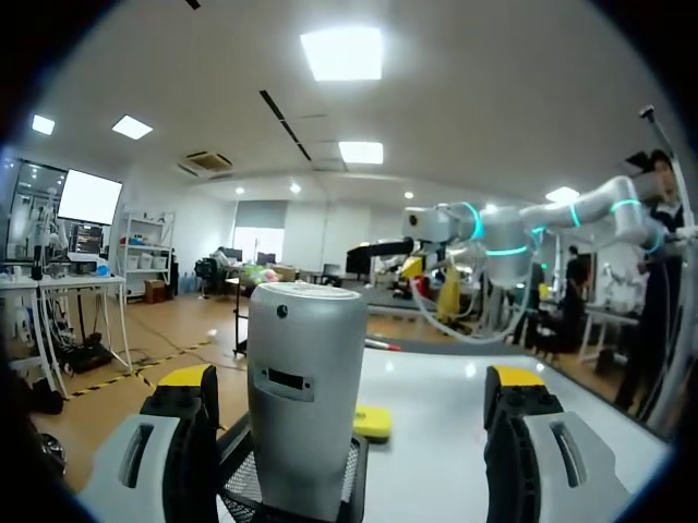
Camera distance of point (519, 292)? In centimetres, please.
It's roughly 203.7 cm from the lens.
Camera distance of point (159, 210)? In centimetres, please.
It's roughly 328.7 cm from the lens.
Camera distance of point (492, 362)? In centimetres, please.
It's roughly 49.4 cm from the lens.
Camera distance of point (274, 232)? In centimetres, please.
It's roughly 505.8 cm from the lens.
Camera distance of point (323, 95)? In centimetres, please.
It's roughly 182.7 cm from the lens.
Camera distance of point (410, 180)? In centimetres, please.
It's roughly 375.6 cm from the lens.
